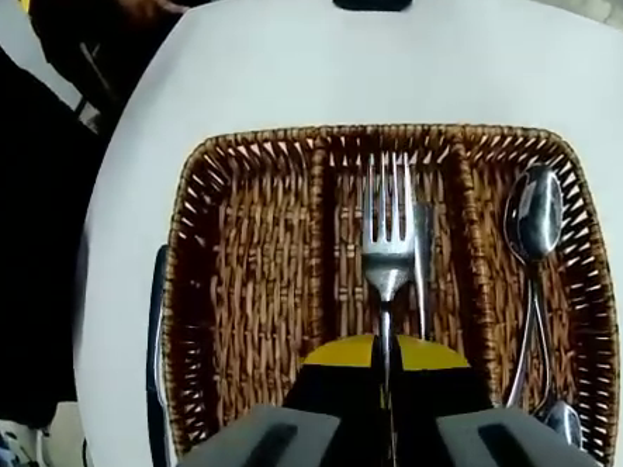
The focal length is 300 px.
Input: I'd like the distance from the camera to pixel (522, 260).
Output: Around 155 millimeters.
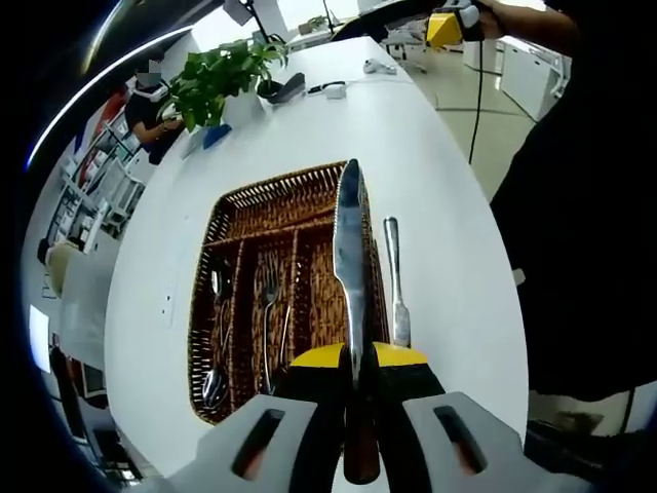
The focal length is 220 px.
Input: I'd like the distance from the camera to pixel (307, 288).
Output: Around 257 millimeters.
